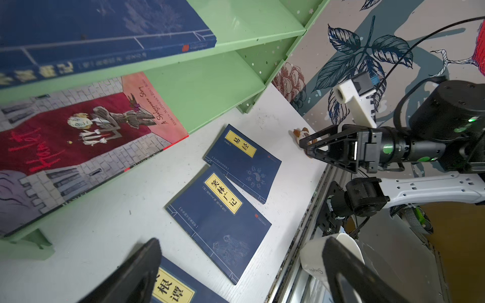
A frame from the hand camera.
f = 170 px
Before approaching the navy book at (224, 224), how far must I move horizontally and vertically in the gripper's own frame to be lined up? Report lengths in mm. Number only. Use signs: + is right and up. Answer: [-31, -202]
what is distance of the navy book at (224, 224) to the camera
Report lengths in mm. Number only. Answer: 351
